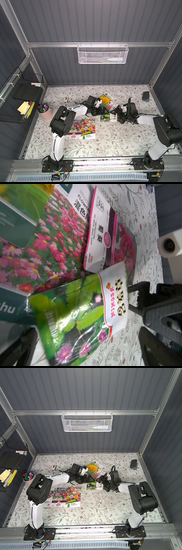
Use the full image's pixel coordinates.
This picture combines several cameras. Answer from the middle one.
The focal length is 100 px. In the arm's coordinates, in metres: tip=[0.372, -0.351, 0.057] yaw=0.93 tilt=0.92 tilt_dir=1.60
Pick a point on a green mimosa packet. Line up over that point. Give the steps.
Green mimosa packet: pixel (79, 318)
Where the gripper would land: (71, 325)
Offset right in the picture ≈ 0.008 m
Offset up in the picture ≈ 0.006 m
Picture right, in the arm's axes = (cos(yaw), sin(yaw)) = (cos(0.93), sin(0.93)) = (0.598, 0.802)
Picture up, in the arm's axes = (-sin(yaw), cos(yaw)) = (-0.802, 0.598)
Move = offset right · picture right + offset up · picture up = 0.008 · (0.598, 0.802) + 0.006 · (-0.802, 0.598) = (0.000, 0.010) m
New position = tip + move = (0.372, -0.351) + (0.000, 0.010) = (0.372, -0.341) m
Length of the move = √(0.000² + 0.010²) = 0.010 m
Lined up already (within 0.02 m)? 0.010 < 0.02, so yes
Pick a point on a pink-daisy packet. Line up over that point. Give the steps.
Pink-daisy packet: pixel (37, 250)
Where the gripper would land: (71, 325)
Offset right in the picture ≈ -0.033 m
Offset up in the picture ≈ 0.073 m
Picture right, in the arm's axes = (cos(yaw), sin(yaw)) = (cos(0.93), sin(0.93)) = (0.598, 0.802)
Picture up, in the arm's axes = (-sin(yaw), cos(yaw)) = (-0.802, 0.598)
Move = offset right · picture right + offset up · picture up = -0.033 · (0.598, 0.802) + 0.073 · (-0.802, 0.598) = (-0.078, 0.017) m
New position = tip + move = (0.372, -0.351) + (-0.078, 0.017) = (0.294, -0.334) m
Length of the move = √((-0.078)² + 0.017²) = 0.080 m
Lined up already (within 0.02 m)? 0.080 ≥ 0.02, so no
